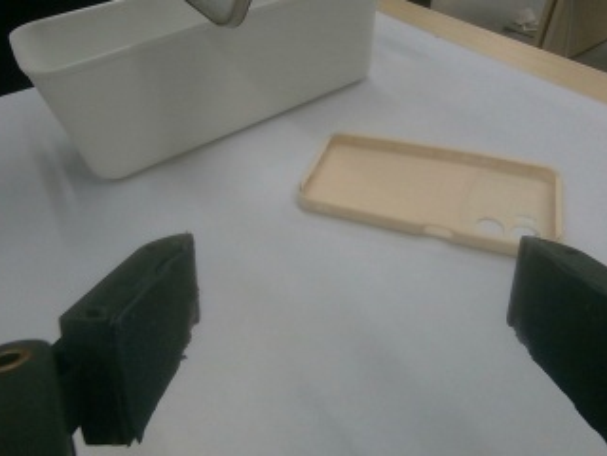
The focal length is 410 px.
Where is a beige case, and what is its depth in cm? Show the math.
Location: (477, 200)
Edge pixels: (311, 167), (561, 217)
Apparent span = sqrt((561 - 311)**2 + (217 - 167)**2) = 255 px
Actual span ~ 17.0 cm
Distance from the camera = focal length * actual span / apparent span = 410 * 17.0 / 255 = 27.3 cm
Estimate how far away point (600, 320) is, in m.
0.072
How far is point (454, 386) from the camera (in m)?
0.197
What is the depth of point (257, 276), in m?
0.249
